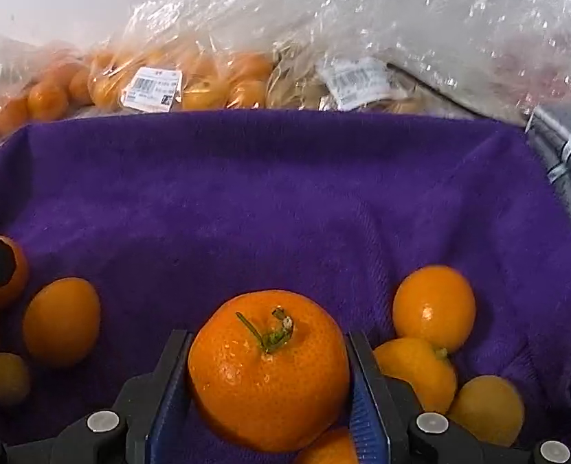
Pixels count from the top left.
Out of pixel column 494, row 81 and pixel column 465, row 417, closest to the camera is pixel column 465, row 417.
Out of pixel column 102, row 119 and pixel column 154, row 411, closest to the camera is pixel column 154, row 411.
Out of pixel column 561, row 171 and pixel column 356, row 121, closest to the camera is pixel column 561, row 171.
The distance between the lens and pixel column 565, row 358 is 0.119 metres.
In the real scene, pixel column 102, row 119 and pixel column 465, row 417 are separated by 0.260 metres, point to point.
The distance separating pixel column 565, row 358 and pixel column 561, row 171 is roughly 0.107 metres.
